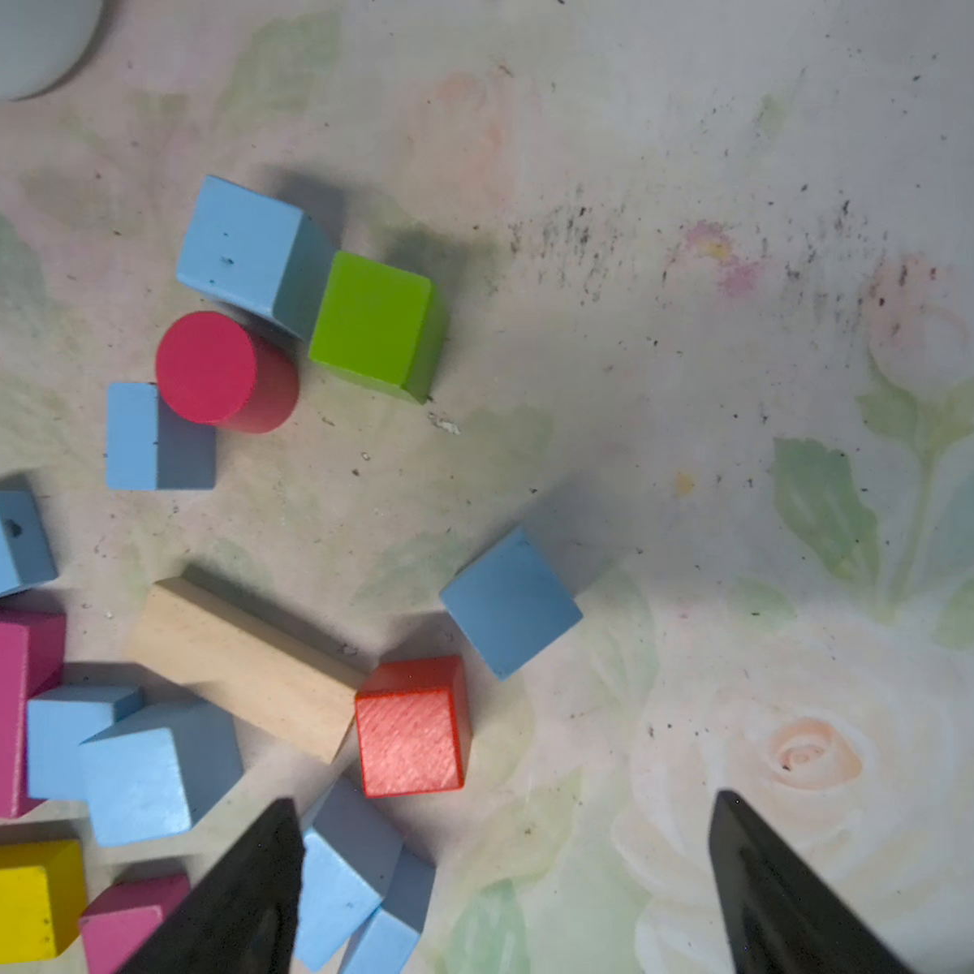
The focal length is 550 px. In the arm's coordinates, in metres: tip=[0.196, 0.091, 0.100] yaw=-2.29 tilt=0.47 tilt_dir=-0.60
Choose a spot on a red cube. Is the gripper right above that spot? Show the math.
Red cube: pixel (412, 701)
Spot straight below the gripper: (513, 665)
Gap right in the picture ≈ -0.028 m
Gap up in the picture ≈ -0.003 m
Picture right, in the arm's axes = (cos(yaw), sin(yaw)) = (cos(-2.29), sin(-2.29)) = (-0.659, -0.752)
Picture up, in the arm's axes = (-sin(yaw), cos(yaw)) = (0.752, -0.659)
Move = gap right · picture right + gap up · picture up = -0.028 · (-0.659, -0.752) + (-0.003) · (0.752, -0.659) = (0.016, 0.023) m
Target = tip + move = (0.196, 0.091) + (0.016, 0.023) = (0.212, 0.114) m
Distance to move = √(0.016² + 0.023²) = 0.028 m
Lined up (within 0.02 m)? 0.028 ≥ 0.02, so no
